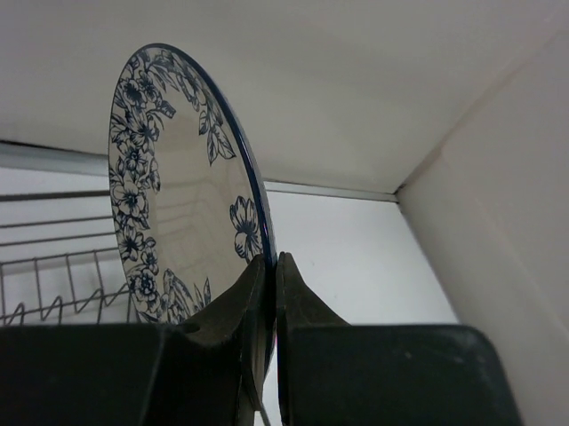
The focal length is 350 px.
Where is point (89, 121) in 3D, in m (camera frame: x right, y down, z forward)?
(-0.279, -0.134, 0.494)

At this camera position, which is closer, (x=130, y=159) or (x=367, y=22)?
(x=130, y=159)

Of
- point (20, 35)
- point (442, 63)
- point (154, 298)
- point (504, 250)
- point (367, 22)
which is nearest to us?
point (154, 298)

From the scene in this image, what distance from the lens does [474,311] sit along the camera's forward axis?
71.8 centimetres

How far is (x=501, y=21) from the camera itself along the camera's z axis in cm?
55.4

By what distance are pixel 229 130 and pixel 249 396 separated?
114mm

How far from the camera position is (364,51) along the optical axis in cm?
53.0

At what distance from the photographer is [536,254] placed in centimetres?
61.6

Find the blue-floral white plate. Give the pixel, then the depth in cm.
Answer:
[169, 196], 22.9 cm

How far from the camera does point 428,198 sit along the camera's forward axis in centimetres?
81.9

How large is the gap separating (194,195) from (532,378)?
0.714 metres

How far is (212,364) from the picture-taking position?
0.154ft

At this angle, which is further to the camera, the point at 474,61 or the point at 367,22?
the point at 474,61

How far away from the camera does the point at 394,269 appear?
0.697 m

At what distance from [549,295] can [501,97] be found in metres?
0.372

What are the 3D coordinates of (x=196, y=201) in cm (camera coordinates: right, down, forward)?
(-5.3, -0.8, 20.7)

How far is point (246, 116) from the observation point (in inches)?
22.37

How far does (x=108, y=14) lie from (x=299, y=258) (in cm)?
43.6
